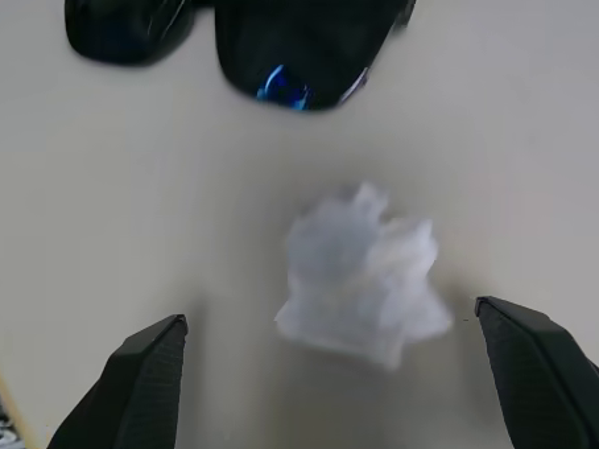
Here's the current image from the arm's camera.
In the real world, how wide is the crumpled white tissue at column 360, row 275? No need to be exact. Spell it out.

Five centimetres.

